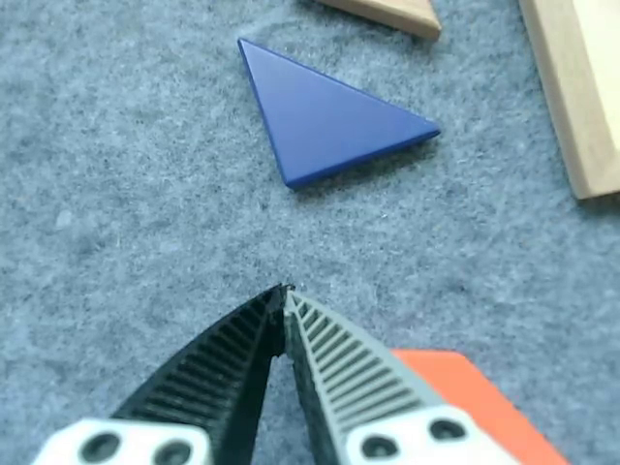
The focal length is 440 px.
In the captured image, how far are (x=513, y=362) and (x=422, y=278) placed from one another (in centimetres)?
3.4

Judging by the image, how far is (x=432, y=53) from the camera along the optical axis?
0.131 meters

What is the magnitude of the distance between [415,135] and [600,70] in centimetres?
5.5

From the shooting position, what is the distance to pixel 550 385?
12.2 centimetres

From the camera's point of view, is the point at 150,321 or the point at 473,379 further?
the point at 150,321

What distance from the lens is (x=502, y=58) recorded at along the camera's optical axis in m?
0.128

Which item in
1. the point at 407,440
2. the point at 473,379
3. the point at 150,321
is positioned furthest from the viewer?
the point at 150,321

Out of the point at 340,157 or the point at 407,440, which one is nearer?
the point at 407,440

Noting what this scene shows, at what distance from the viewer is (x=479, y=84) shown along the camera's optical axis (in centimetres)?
12.9

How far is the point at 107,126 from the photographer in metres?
0.143

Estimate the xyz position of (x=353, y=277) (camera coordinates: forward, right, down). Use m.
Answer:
(0.130, 0.013, 0.014)

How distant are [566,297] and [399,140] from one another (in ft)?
0.210

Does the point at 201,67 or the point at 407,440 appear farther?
the point at 201,67

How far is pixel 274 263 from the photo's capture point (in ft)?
0.438

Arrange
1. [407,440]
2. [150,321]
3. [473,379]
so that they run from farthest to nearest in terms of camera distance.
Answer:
[150,321] → [473,379] → [407,440]

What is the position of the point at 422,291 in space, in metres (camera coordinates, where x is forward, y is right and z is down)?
(0.128, 0.033, 0.017)

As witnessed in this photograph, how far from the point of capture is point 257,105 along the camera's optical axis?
0.137 meters

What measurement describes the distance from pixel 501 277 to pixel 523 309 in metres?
0.011

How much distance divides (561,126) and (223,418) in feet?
0.377

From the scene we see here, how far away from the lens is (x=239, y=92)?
138mm

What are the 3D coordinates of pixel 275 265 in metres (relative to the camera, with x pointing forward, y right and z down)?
(0.133, -0.010, 0.011)

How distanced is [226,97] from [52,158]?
6.1 centimetres

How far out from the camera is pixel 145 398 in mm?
82
